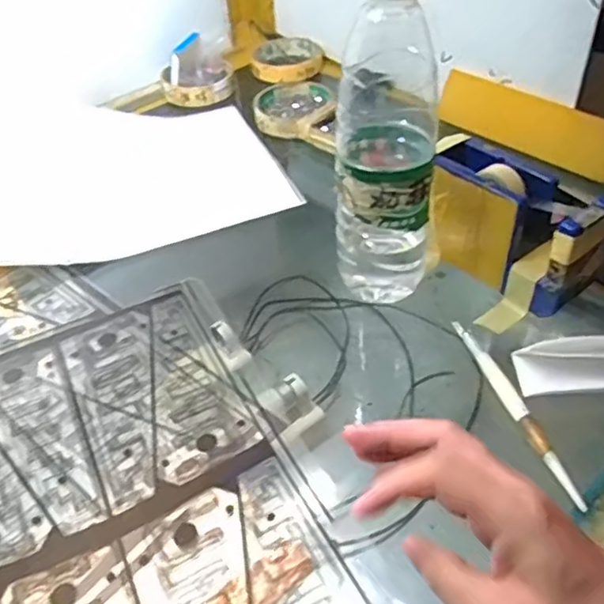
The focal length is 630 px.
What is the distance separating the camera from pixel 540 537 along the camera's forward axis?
260 mm

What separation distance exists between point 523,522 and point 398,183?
0.212 meters

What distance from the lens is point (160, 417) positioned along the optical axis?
0.403m

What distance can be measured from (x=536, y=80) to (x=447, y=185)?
22.6 cm

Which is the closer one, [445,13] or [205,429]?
[205,429]

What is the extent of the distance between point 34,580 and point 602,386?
34.5 cm

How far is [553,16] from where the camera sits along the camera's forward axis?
54.7 cm

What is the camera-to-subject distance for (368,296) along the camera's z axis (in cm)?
47.4

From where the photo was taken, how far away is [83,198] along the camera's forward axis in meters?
0.573

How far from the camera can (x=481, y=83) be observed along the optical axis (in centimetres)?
63.1

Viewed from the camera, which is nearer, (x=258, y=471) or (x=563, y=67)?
(x=258, y=471)

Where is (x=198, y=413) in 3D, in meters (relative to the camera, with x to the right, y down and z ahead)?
(-0.066, 0.071, 0.403)

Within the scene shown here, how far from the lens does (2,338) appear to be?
46.6cm

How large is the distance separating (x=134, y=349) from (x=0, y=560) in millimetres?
156

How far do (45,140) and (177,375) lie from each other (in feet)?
1.045

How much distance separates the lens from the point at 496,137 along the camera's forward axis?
645 mm

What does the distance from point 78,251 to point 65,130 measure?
0.174 meters

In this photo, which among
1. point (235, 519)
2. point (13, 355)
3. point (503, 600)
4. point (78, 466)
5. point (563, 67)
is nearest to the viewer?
point (503, 600)

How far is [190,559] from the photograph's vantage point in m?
0.332

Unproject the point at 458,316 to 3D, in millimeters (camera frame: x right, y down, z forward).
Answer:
(178, 17, 717)

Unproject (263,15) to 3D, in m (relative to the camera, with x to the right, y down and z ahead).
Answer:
(-0.050, -0.376, 0.831)

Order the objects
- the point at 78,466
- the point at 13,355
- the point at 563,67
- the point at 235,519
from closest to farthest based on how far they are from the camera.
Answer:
the point at 235,519 → the point at 78,466 → the point at 13,355 → the point at 563,67
